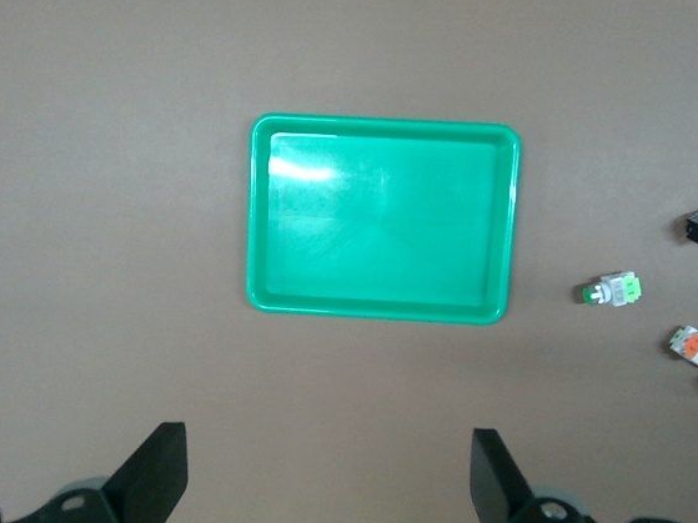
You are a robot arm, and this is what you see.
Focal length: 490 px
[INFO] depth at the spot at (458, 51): 612 millimeters
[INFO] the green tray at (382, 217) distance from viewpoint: 638 millimeters
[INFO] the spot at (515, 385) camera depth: 653 millimeters
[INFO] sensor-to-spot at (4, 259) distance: 669 millimeters
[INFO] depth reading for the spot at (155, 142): 643 millimeters
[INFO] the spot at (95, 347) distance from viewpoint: 676 millimeters
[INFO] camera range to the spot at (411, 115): 623 millimeters
